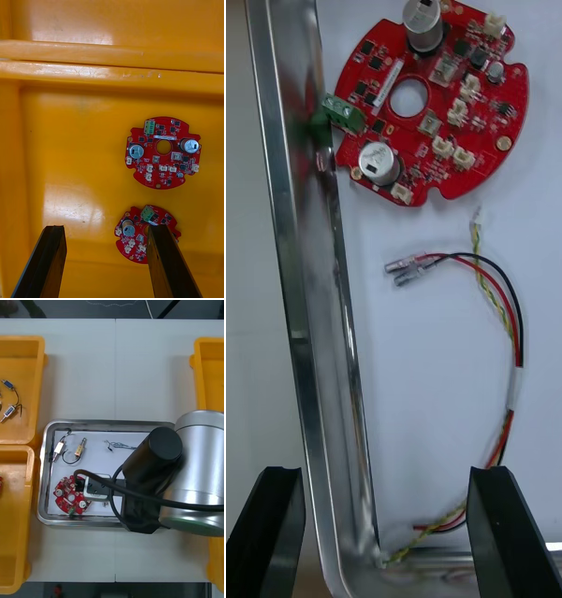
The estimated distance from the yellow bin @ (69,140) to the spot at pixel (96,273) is 21.3 centimeters.
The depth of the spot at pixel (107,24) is 20.2 centimeters.
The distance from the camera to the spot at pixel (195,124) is 22.4 centimeters.
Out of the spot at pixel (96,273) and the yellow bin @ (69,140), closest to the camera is the yellow bin @ (69,140).
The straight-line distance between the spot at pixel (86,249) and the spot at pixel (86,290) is 5.3 centimeters.
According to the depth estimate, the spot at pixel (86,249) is 28.6 centimeters from the camera.
